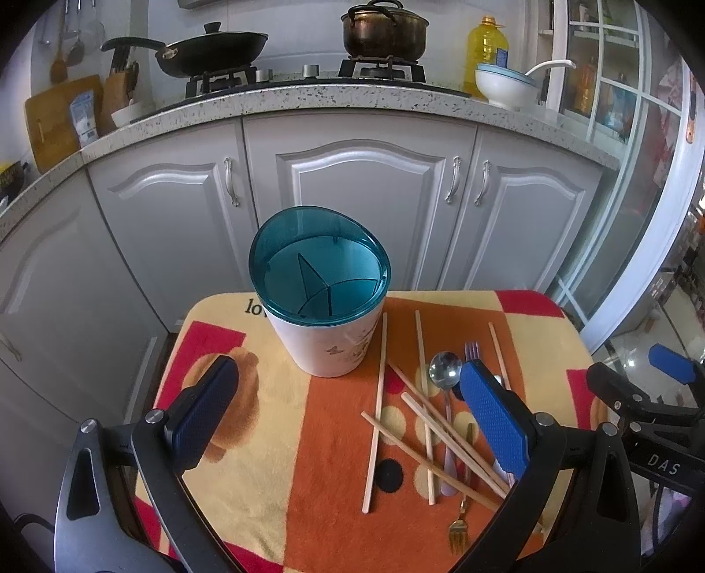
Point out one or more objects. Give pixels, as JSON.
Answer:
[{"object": "holder", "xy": [320, 291]}]

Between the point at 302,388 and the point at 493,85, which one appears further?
the point at 493,85

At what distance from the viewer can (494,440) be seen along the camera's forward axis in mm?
77

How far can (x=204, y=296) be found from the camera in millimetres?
725

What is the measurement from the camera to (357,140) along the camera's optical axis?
0.450 metres

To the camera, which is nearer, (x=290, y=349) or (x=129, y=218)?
(x=290, y=349)

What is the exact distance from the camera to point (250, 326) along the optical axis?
34.1cm

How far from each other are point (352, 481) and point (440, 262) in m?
0.577

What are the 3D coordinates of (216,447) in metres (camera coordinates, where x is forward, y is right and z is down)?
(0.220, -0.136, 0.163)

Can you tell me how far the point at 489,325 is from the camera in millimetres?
343

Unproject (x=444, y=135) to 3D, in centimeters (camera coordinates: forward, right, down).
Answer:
(44.1, 18.3, -29.6)

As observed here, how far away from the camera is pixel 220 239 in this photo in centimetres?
58.7

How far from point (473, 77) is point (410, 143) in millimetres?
628

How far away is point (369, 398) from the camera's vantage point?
276 mm

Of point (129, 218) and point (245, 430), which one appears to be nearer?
point (245, 430)

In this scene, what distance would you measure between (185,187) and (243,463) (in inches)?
21.04

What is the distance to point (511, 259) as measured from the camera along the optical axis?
2.196ft
